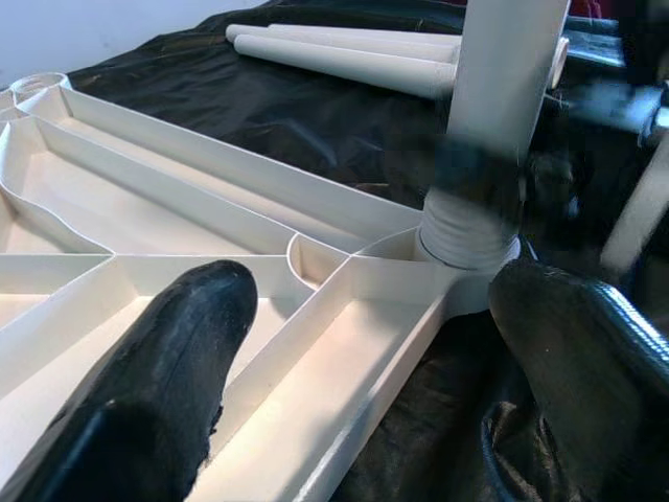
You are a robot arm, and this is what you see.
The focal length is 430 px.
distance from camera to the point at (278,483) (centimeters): 15.7
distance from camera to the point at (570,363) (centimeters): 7.4
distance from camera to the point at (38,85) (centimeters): 43.9
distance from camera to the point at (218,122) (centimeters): 42.7
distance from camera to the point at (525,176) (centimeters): 17.5
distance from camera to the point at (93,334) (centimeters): 22.3
